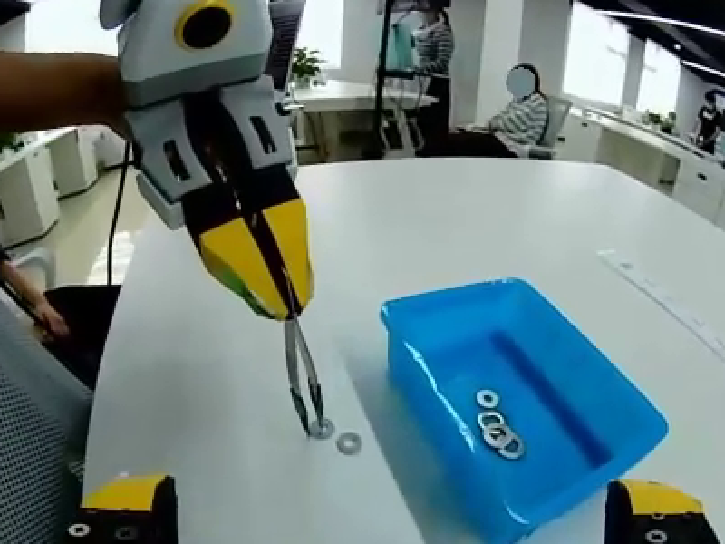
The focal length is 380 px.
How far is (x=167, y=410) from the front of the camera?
0.23 metres

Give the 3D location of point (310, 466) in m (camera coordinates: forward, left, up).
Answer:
(0.202, 0.032, -0.113)

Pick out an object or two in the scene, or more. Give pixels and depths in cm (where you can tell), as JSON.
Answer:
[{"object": "tweezers", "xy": [299, 365]}, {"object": "blue container", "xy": [539, 508], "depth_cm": 12.7}]

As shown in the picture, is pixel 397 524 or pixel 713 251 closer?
pixel 397 524

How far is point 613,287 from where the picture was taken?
14.84 inches

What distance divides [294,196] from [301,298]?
4.8 cm

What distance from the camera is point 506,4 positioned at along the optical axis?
3.28 metres

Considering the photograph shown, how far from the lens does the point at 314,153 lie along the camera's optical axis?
314.4 cm

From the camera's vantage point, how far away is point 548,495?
0.17m

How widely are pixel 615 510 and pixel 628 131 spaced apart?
3429 mm

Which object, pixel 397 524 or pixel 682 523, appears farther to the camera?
pixel 397 524

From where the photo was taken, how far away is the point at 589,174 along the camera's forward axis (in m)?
0.83

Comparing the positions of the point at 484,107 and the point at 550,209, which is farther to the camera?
the point at 484,107

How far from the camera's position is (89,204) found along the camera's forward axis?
2.83m

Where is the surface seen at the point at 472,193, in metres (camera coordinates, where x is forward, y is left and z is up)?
(0.610, -0.179, 0.134)

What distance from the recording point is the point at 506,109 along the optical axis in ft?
7.02

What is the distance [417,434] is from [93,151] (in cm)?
449.4

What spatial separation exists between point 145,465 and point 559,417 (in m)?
0.28
